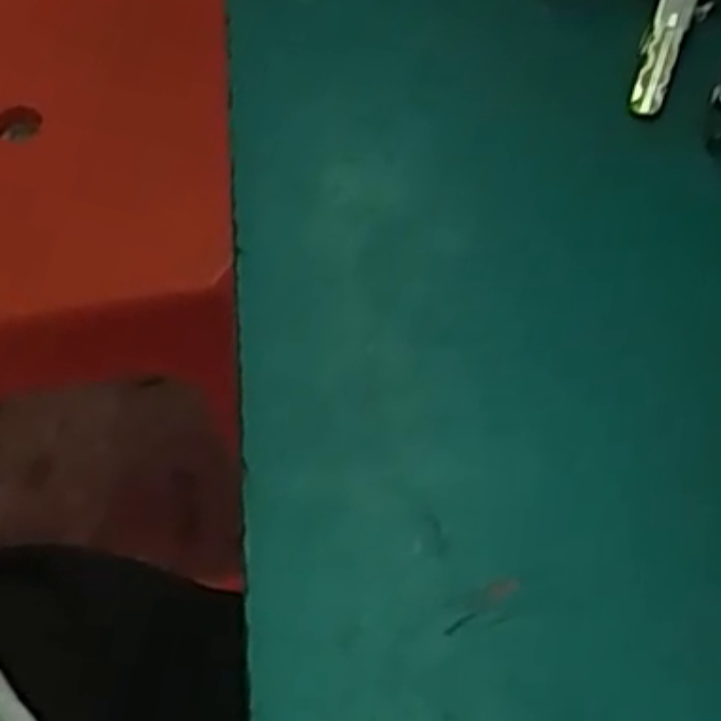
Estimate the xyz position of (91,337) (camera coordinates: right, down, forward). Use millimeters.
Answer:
(-135, -11, 623)

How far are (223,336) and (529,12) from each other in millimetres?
311

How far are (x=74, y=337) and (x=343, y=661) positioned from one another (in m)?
0.414

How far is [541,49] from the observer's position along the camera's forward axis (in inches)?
13.63

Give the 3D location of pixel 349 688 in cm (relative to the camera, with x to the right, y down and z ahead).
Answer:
(-0.2, 6.4, 23.7)

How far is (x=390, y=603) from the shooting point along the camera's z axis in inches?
9.63

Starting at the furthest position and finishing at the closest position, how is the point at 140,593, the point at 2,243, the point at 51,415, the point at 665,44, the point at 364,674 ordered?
the point at 51,415
the point at 2,243
the point at 140,593
the point at 665,44
the point at 364,674

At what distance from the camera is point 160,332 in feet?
2.025

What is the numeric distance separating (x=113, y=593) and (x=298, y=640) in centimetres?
18.8

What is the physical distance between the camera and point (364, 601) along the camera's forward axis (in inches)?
9.65

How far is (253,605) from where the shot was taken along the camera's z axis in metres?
0.246

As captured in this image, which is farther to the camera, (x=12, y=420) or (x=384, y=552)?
(x=12, y=420)

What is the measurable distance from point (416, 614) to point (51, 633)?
7.99 inches

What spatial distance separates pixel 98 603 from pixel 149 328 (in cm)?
22.6

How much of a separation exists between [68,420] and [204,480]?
0.163m

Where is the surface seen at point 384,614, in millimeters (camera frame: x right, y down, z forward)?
(5, 51, 244)

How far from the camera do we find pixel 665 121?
302mm

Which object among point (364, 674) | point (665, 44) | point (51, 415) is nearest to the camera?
point (364, 674)

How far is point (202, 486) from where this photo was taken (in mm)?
1052

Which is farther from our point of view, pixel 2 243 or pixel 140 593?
pixel 2 243

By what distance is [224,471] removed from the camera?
1025 mm

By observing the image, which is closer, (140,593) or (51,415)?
(140,593)

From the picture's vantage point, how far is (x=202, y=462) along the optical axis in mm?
1046
